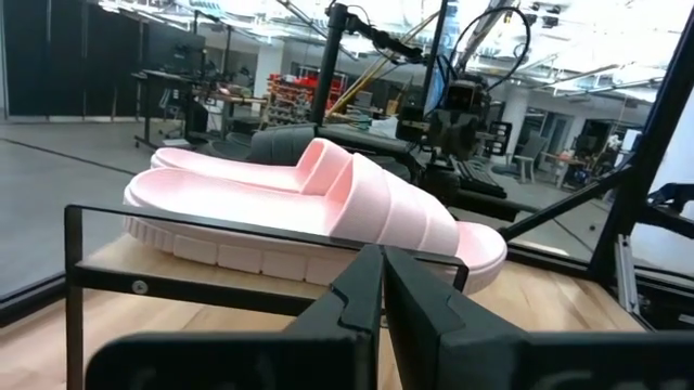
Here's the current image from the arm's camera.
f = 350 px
Q: Is the spot at pixel (53,204) or the spot at pixel (155,108) the nearer one? Tell me briefly.
A: That's the spot at pixel (53,204).
Q: What's the camera's distance to the spot at pixel (133,77)? Tell me briefly.
A: It's roughly 4.03 metres from the lens.
Q: Relative to the spot at pixel (278,269), how far back does the spot at pixel (120,174) sit? Tell me briefly.
A: The spot at pixel (120,174) sits 2.39 metres further back.
